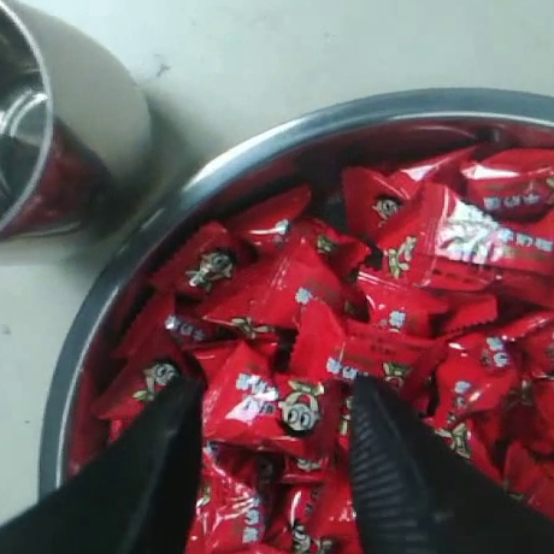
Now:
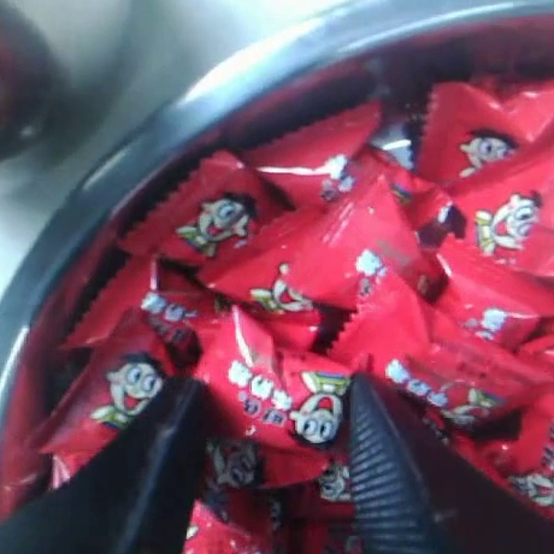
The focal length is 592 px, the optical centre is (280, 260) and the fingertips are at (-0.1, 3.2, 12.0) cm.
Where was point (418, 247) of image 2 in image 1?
[340, 280]
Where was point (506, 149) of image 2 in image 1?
[397, 206]
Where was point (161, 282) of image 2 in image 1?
[177, 309]
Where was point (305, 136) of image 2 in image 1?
[265, 208]
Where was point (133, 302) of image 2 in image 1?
[159, 322]
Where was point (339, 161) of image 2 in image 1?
[284, 225]
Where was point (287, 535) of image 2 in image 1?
[274, 491]
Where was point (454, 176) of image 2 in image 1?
[374, 227]
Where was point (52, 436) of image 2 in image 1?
[106, 408]
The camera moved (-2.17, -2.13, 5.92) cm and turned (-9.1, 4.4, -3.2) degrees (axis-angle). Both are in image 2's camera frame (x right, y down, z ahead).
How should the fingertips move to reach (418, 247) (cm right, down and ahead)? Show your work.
Same point in image 1: (340, 280)
Lens distortion: small
Corrected for the turn = (340, 280) rotated by (9.1, -4.4, 3.2) degrees = (296, 188)
Parallax in x = 296 - 418 = -122 px
Pixels from centre = 296 - 280 = 16 px
Depth = (focal length * move right - pixels from centre * move ahead) / parallax = (592 * (-2.17) - 16 * 5.92) / (-122) = (-1284.64 - 94.72) / (-122) = -1379.36 / (-122) = 11.3 cm
Right of the camera = (x - centre x) * depth / focal length = (418 - 280) * 11.3 / 592 = 2.6 cm
Down from the camera = (y - centre y) * depth / focal length = (247 - 260) * 11.3 / 592 = -0.2 cm
Offset = (right, down, depth) - fingertips = (2.6, -0.2, 11.3) - (-0.1, 3.2, 12.0) = (2.7, -3.4, -0.7) cm
Between the fingers? no
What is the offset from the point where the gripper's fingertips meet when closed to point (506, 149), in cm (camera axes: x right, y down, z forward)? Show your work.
Same point in image 1: (397, 206)
Lens distortion: small
Corrected for the turn = (397, 206) rotated by (9.1, -4.4, 3.2) degrees = (358, 116)
Parallax in x = 358 - 506 = -148 px
Pixels from centre = 358 - 280 = 78 px
Depth = (focal length * move right - pixels from centre * move ahead) / parallax = (592 * (-2.17) - 78 * 5.92) / (-148) = (-1284.64 - 461.76) / (-148) = -1746.4 / (-148) = 11.8 cm
Right of the camera = (x - centre x) * depth / focal length = (506 - 280) * 11.8 / 592 = 4.5 cm
Down from the camera = (y - centre y) * depth / focal length = (149 - 260) * 11.8 / 592 = -2.2 cm
Offset = (right, down, depth) - fingertips = (4.5, -2.2, 11.8) - (-0.1, 3.2, 12.0) = (4.6, -5.4, -0.2) cm
Between the fingers? no
